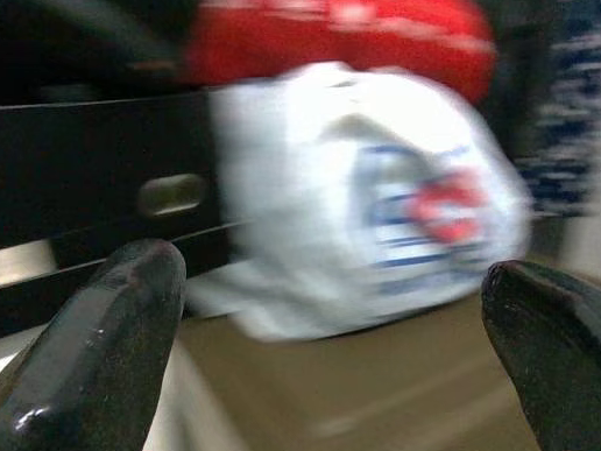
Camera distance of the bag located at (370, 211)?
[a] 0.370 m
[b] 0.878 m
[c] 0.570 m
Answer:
a
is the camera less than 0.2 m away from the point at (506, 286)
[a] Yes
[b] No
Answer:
a
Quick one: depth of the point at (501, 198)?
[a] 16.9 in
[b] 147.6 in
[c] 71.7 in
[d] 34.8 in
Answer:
a
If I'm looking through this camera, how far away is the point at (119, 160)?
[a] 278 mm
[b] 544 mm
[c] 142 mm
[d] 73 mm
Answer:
a
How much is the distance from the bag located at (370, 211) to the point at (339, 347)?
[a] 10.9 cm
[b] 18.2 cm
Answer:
a
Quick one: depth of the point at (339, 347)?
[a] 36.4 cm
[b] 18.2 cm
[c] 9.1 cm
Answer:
a
